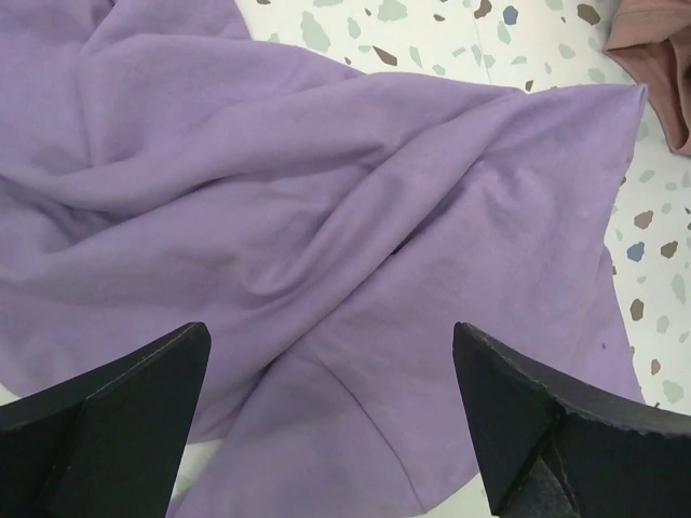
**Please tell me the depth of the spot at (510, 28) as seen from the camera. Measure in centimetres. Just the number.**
29.6

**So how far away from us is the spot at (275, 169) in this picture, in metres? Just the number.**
0.221

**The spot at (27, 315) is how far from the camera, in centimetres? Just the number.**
20.0

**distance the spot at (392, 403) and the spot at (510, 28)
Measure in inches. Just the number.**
10.5

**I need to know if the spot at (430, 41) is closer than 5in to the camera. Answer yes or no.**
No.

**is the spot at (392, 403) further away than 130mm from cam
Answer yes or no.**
Yes.

